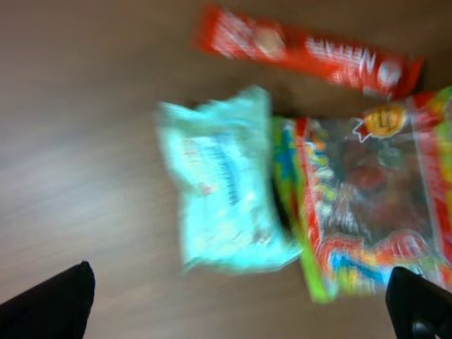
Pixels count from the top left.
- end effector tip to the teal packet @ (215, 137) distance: 135 mm
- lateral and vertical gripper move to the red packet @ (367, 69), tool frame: 92 mm to the right; 45 mm up
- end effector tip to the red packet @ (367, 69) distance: 192 mm
